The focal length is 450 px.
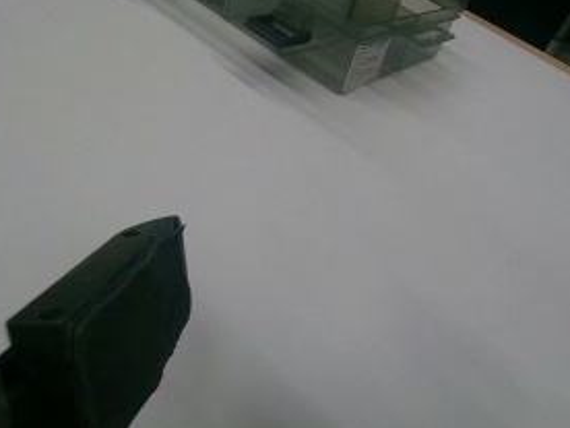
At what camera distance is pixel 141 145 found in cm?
19.4

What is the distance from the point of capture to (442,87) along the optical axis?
11.56 inches

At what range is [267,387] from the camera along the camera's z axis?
13.2 centimetres

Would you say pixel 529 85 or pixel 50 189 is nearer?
pixel 50 189

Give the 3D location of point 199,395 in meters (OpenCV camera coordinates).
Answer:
(-0.023, 0.050, 0.128)

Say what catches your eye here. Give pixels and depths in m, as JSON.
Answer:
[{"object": "box", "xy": [321, 7], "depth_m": 0.230}]

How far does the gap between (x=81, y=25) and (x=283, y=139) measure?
12.8 cm

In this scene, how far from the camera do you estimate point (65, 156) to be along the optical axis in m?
0.18

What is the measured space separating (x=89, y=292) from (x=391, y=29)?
0.740 ft

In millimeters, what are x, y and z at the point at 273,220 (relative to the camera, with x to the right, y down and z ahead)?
(-4, 2, 179)

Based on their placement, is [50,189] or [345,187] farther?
[345,187]

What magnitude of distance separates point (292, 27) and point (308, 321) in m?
0.16

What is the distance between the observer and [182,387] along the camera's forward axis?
0.422 ft

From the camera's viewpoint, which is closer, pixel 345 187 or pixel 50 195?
pixel 50 195

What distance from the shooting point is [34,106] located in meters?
0.20

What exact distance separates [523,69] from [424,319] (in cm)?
29.6

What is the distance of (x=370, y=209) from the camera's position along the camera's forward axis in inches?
7.61

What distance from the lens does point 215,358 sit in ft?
0.45
